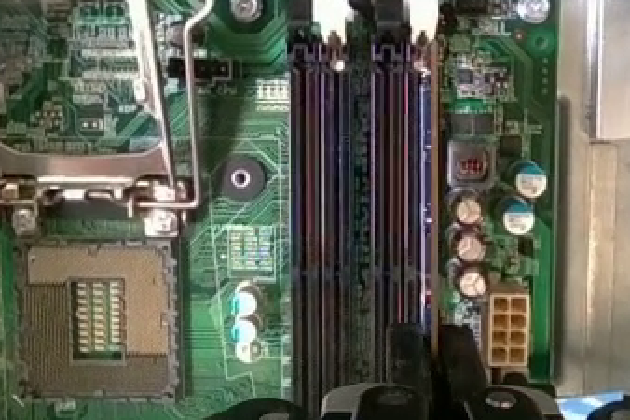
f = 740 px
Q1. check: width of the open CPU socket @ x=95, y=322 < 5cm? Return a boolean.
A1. true

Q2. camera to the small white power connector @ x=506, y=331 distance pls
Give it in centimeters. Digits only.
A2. 18.0

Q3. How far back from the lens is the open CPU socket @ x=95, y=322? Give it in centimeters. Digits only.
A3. 19.0

